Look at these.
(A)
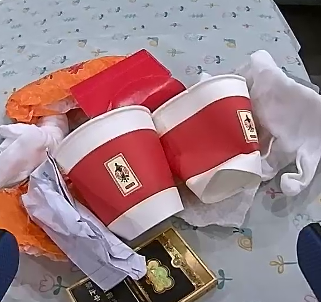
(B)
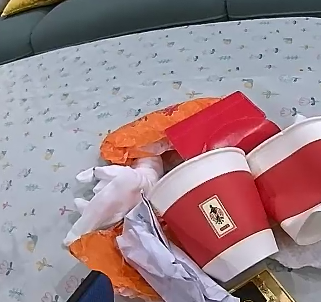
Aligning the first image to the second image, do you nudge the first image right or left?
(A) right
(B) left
(A)
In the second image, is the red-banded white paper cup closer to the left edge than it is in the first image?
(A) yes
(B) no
(B)
